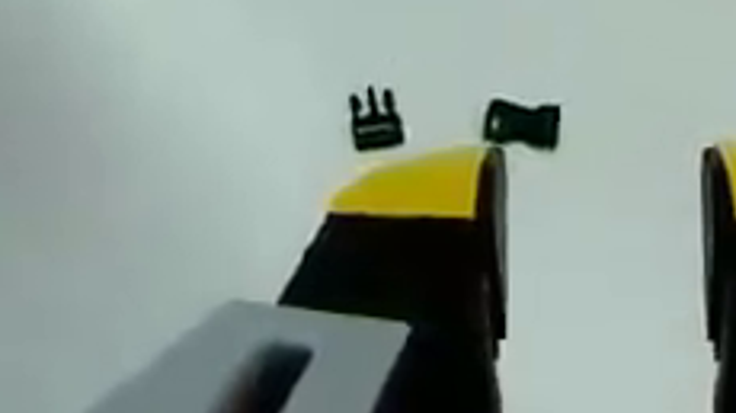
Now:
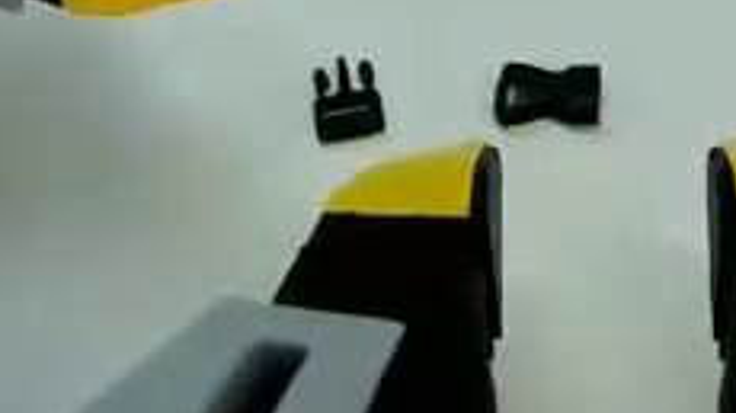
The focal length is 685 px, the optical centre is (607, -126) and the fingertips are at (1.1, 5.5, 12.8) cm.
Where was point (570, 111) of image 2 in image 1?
[544, 139]
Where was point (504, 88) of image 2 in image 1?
[490, 118]
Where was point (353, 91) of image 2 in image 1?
[380, 113]
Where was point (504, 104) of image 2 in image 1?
[490, 131]
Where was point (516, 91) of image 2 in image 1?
[499, 121]
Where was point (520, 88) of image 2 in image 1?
[502, 119]
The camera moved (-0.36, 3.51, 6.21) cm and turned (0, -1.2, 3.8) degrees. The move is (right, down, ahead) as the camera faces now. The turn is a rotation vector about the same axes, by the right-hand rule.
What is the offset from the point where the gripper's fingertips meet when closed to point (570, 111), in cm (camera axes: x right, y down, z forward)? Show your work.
Match in image 1: (544, 139)
Lens distortion: too large to triangulate
Depth by eye ≈ 16.9 cm
Right of the camera ≈ -0.9 cm
Down from the camera ≈ 6.1 cm
Offset = (right, down, depth) - fingertips = (-0.9, 6.1, 16.9) - (1.1, 5.5, 12.8) = (-2.0, 0.6, 4.1) cm
Would closing now pinch that exact spot? no
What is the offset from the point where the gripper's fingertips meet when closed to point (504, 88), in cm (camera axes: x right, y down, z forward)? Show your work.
Match in image 1: (490, 118)
Lens distortion: too large to triangulate
Depth by eye ≈ 17.6 cm
Right of the camera ≈ -2.8 cm
Down from the camera ≈ 5.7 cm
Offset = (right, down, depth) - fingertips = (-2.8, 5.7, 17.6) - (1.1, 5.5, 12.8) = (-3.9, 0.2, 4.8) cm
Would closing now pinch that exact spot? no
